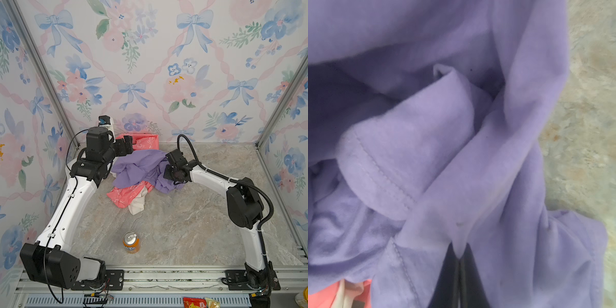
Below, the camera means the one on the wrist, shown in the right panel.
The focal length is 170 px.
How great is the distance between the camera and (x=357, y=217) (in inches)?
5.17

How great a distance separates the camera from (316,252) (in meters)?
0.13

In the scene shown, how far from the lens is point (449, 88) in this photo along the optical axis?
0.09 metres

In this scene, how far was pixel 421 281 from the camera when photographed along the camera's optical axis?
99 millimetres

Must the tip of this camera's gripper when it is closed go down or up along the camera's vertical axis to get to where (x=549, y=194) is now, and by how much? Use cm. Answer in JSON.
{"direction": "up", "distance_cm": 2.0}

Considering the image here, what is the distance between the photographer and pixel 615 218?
5.00 inches

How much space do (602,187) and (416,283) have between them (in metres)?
0.14

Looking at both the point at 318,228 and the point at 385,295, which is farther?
the point at 318,228

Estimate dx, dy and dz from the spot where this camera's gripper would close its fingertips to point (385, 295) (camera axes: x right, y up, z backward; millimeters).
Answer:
(-43, -29, -7)

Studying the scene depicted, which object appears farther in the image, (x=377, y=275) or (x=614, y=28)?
(x=614, y=28)

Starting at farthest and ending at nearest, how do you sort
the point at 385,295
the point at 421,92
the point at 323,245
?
1. the point at 323,245
2. the point at 385,295
3. the point at 421,92

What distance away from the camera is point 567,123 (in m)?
0.14

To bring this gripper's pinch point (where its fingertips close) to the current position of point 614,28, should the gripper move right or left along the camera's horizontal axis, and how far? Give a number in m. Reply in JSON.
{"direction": "right", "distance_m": 0.118}

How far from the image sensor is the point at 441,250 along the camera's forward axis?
9.6cm

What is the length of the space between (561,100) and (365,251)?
0.20 meters

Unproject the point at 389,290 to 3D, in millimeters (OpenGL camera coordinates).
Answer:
(-43, -76, -102)

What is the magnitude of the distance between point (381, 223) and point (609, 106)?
0.20 meters

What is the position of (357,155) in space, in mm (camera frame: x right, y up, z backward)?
(-47, -1, -77)

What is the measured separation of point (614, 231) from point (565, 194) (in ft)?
0.13

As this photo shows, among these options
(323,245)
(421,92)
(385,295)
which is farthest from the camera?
(323,245)

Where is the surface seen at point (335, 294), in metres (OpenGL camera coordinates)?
(-0.107, -0.112, -0.144)

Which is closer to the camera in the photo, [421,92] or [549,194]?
[421,92]

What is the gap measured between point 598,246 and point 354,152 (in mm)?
153

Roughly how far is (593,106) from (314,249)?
23.4cm

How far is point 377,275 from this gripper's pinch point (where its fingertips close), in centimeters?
5.4

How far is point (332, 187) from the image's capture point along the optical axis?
0.13 metres

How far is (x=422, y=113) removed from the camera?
8.1 centimetres
